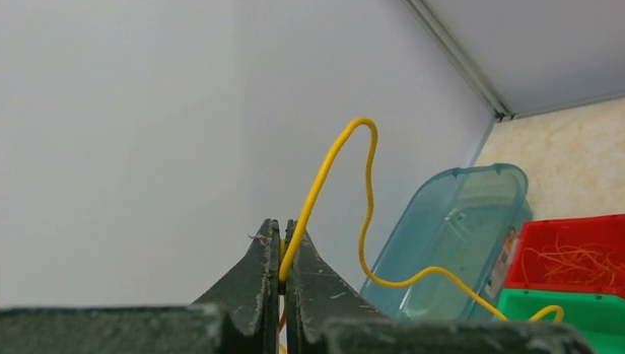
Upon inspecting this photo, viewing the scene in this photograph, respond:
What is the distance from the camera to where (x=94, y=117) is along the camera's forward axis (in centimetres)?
64.1

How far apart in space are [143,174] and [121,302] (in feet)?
0.64

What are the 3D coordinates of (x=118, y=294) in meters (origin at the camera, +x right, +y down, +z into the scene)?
(-0.292, 0.177, 0.638)

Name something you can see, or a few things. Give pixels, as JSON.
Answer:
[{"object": "thin yellow wire", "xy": [366, 196]}]

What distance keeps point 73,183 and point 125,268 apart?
0.15 meters

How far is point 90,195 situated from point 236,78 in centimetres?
31.3

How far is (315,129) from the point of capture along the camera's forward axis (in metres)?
0.84

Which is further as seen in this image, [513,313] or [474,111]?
[474,111]

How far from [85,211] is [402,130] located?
0.64 metres

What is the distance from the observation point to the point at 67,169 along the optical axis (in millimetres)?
615

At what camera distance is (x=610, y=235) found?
2.022 ft

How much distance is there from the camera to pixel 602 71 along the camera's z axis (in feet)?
2.94

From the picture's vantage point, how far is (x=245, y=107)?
771 mm

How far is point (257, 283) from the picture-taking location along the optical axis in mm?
90

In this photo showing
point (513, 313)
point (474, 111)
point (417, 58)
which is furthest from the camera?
point (474, 111)

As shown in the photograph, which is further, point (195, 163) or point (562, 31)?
point (562, 31)

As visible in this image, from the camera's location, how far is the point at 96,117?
64.2 centimetres

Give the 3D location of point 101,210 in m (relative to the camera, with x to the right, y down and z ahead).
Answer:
(-0.316, 0.050, 0.636)
